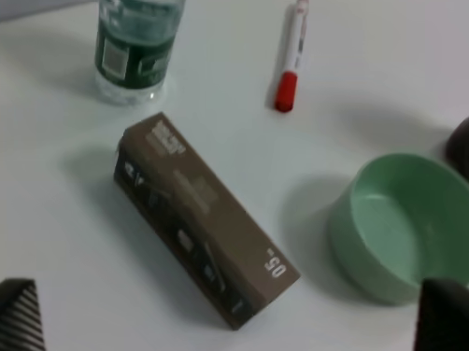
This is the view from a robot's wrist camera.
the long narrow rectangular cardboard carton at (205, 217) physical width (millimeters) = 59
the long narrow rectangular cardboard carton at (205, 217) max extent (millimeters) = 148
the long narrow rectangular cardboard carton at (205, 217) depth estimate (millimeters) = 365
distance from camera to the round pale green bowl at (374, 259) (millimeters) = 392
